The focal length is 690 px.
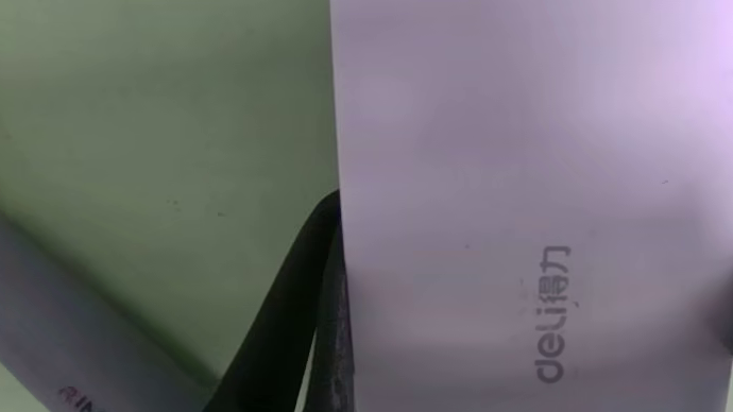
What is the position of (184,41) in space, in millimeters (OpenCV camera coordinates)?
(-33, -31, 138)

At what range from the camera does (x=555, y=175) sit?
0.352 feet

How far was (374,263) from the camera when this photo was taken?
0.115 m

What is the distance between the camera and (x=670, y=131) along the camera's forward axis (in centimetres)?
10.3

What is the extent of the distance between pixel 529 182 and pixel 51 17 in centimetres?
9.5

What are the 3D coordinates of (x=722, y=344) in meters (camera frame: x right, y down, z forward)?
(0.062, 0.024, 0.110)

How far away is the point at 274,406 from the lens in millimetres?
92

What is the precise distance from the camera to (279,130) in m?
0.140

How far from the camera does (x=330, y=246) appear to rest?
0.390ft

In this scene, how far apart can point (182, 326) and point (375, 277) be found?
56 mm

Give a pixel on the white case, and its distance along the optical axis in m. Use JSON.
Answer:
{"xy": [544, 161], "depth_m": 0.107}

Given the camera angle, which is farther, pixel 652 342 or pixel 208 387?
pixel 208 387

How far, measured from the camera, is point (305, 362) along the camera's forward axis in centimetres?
9.9

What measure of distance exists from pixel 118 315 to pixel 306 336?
5.9 centimetres

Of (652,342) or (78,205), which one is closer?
(652,342)

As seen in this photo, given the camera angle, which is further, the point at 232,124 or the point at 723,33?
the point at 232,124

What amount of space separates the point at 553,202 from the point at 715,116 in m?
0.029

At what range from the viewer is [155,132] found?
0.143 meters
